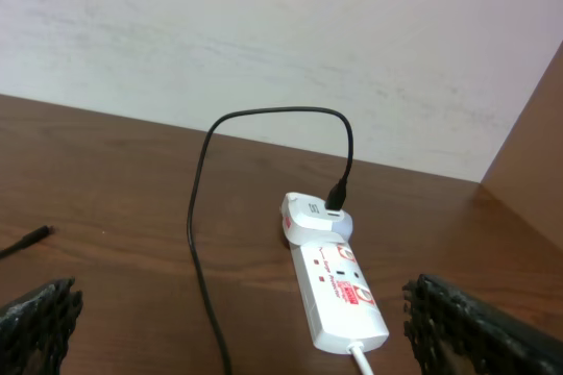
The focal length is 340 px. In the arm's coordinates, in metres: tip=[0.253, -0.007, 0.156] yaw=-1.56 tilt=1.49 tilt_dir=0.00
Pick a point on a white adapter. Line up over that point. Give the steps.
White adapter: pixel (345, 321)
Spot straight below the gripper: below the image
Gap right in the image ≈ 0.118 m
Gap up in the image ≈ 0.127 m
Image right, in the arm's axes = (cos(yaw), sin(yaw)) = (cos(-1.56), sin(-1.56)) = (0.011, -1.000)
Image up, in the arm's axes = (-sin(yaw), cos(yaw)) = (1.000, 0.011)
Move = gap right * image right + gap up * image up = 0.118 * (0.011, -1.000) + 0.127 * (1.000, 0.011) = (0.128, -0.117) m
New position = tip + move = (0.253, -0.007) + (0.128, -0.117) = (0.381, -0.124) m
Length of the move = sqrt(0.128^2 + (-0.117)^2) = 0.173 m
Already lined up (within 0.02 m)? 0.173 >= 0.02, so no
